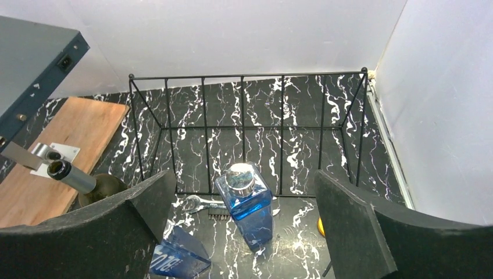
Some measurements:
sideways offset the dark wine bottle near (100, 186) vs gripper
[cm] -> left by 24.3cm
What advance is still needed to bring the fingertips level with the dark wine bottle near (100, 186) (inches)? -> 5.3in
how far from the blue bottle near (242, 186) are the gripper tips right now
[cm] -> 14.1cm
